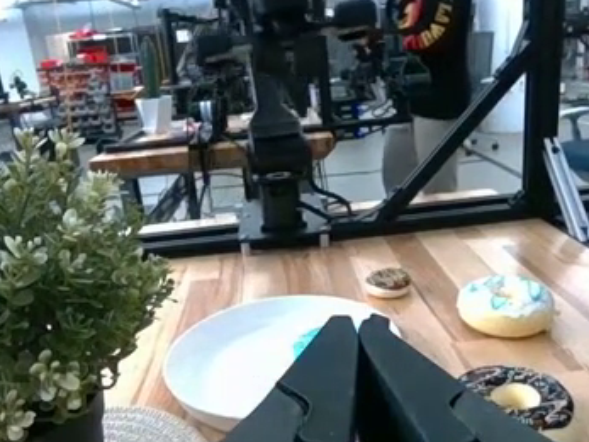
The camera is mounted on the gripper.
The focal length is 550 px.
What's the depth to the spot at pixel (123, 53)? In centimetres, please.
About 384.3 cm from the camera.
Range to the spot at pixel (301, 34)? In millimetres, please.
Somewhere near 558 mm.
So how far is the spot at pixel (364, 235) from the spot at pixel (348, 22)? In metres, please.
Looks like 0.312 m.
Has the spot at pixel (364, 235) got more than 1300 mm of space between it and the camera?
Nope
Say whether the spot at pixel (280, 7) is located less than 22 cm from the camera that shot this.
Nope
